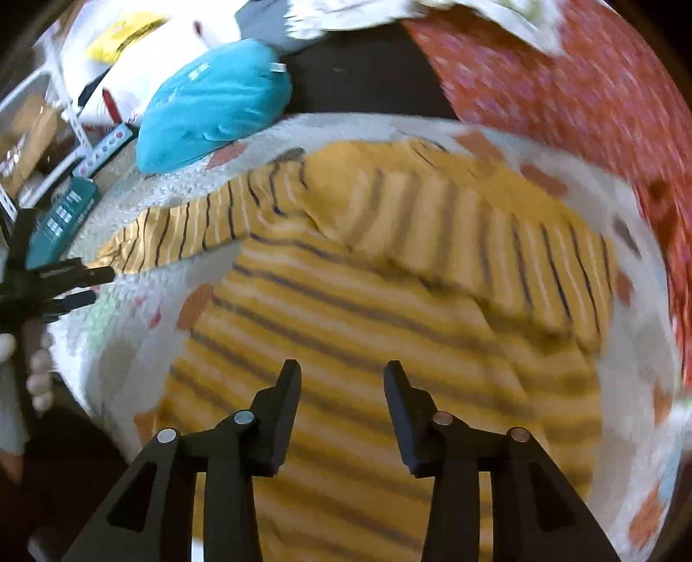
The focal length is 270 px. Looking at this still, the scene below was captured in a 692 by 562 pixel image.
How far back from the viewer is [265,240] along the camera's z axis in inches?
10.10

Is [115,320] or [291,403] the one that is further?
[115,320]

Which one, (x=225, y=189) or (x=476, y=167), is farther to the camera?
(x=225, y=189)

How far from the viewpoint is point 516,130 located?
1.138 feet

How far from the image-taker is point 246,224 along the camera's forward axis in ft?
0.984

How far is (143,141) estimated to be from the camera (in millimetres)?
376

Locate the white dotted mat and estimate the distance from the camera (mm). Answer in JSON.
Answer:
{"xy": [130, 355], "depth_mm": 233}

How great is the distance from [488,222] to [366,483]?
255 mm

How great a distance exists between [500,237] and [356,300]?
153mm

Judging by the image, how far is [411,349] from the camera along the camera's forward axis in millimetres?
188

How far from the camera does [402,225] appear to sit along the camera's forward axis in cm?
24.1

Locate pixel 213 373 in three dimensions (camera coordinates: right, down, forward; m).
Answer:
(-0.105, 0.062, 0.193)

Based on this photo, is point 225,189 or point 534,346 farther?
point 225,189

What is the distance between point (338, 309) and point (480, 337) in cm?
11.3

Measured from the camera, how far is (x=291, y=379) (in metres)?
0.097

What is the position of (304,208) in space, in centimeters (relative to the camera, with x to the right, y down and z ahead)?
(-3.9, -9.4, 26.6)

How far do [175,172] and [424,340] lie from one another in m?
0.571

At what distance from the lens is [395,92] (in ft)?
1.298
